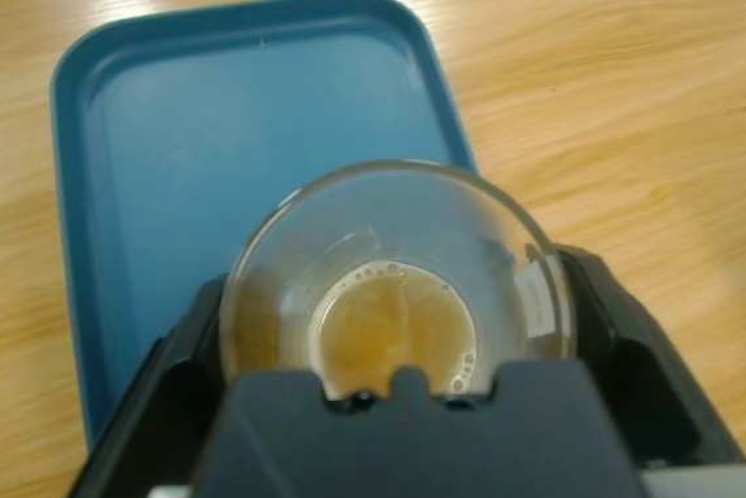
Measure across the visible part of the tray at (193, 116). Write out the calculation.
Actual size ~ 18.9 cm
Edges: (65, 255), (408, 11)
Apparent size = sqrt((408 - 65)**2 + (255 - 11)**2) = 421 px
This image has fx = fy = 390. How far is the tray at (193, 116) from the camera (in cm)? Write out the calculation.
Distance from the camera = focal length * actual size / apparent size = 390 * 18.9 / 421 = 17.5 cm
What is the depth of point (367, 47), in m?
0.198
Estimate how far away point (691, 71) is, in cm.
22.3
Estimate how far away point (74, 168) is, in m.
0.164
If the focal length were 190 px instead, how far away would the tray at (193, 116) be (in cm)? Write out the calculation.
Distance from the camera = focal length * actual size / apparent size = 190 * 18.9 / 421 = 8.5 cm
